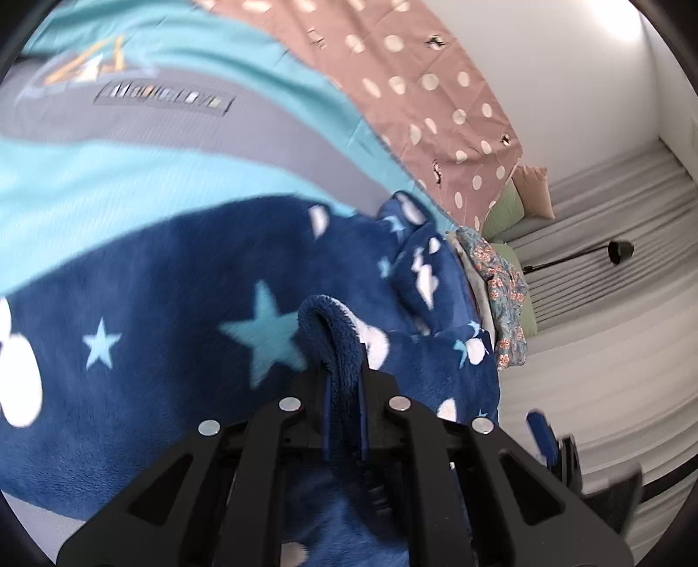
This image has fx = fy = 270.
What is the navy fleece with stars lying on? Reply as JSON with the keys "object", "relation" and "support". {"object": "navy fleece with stars", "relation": "on", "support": "light blue and grey fabric"}
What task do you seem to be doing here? You seem to be folding or arranging a navy fleece item on a bed.
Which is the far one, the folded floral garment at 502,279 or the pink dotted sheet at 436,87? pink dotted sheet
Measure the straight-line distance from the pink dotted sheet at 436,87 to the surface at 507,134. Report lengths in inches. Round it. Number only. 19
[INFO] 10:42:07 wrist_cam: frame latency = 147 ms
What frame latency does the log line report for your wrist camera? 147 ms
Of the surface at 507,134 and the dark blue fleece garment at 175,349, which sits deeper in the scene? surface at 507,134
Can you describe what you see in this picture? Your black gripper holds a fold of navy fleece with star shapes and white patches, spread over light blue and grey fabric, with a pink dotted cloth, pillows, a black lamp and pale grey curtains beyond.
